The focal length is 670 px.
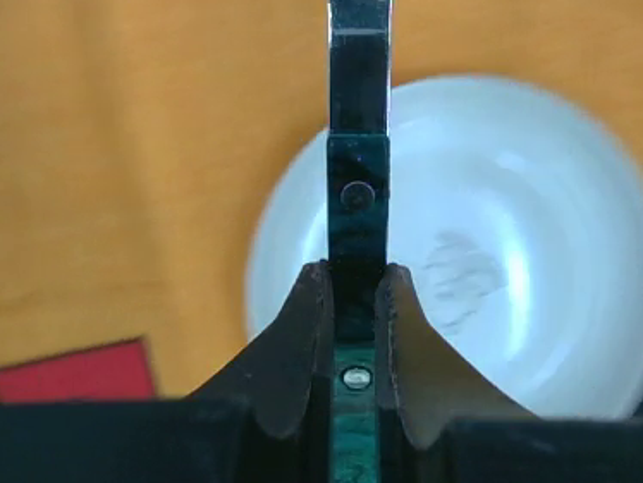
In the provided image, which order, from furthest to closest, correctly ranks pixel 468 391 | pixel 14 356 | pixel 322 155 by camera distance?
1. pixel 14 356
2. pixel 322 155
3. pixel 468 391

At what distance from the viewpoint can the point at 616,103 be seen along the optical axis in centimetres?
32.8

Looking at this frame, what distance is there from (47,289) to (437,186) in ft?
0.629

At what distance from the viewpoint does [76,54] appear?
0.314 meters

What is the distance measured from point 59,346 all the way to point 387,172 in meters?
0.252

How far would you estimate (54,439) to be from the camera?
35mm

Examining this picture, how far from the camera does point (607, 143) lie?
30.7 centimetres

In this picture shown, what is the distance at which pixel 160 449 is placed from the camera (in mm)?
34

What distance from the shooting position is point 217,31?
31.6 centimetres

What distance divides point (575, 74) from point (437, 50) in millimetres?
71

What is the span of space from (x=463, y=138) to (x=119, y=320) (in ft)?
0.609

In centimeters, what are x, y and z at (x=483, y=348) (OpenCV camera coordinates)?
(8.1, 5.3, 33.5)

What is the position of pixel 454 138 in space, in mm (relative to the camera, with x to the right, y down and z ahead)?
(64, -50, 318)

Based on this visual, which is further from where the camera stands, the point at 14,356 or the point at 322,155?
the point at 14,356

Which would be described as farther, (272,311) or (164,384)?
(164,384)

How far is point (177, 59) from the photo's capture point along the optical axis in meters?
0.316

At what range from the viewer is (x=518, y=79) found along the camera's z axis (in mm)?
324

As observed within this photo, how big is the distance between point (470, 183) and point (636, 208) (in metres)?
0.080

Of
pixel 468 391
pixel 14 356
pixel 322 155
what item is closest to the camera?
pixel 468 391

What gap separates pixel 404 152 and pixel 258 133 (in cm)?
7.0

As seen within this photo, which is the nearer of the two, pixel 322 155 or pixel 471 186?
pixel 322 155

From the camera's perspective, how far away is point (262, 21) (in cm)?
31.6

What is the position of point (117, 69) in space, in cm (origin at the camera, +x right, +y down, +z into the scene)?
(-9.6, -8.1, 31.5)
